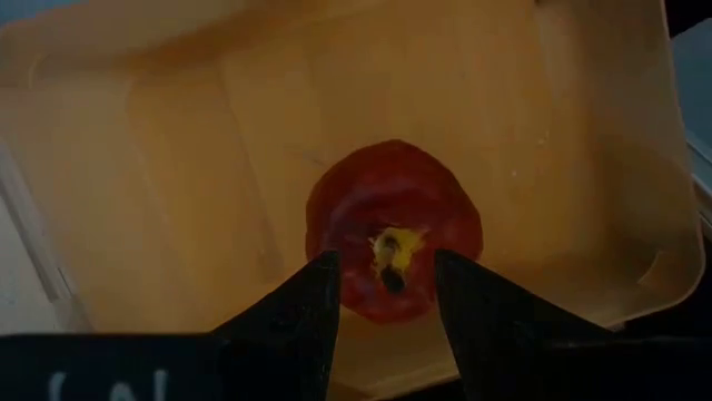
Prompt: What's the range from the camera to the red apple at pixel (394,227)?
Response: 0.152 m

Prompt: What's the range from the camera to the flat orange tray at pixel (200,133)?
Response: 0.201 m

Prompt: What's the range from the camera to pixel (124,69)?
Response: 0.191 m

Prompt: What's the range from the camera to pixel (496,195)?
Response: 0.218 m

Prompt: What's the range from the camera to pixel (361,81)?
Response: 0.201 m

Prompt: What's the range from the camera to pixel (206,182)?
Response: 0.205 m

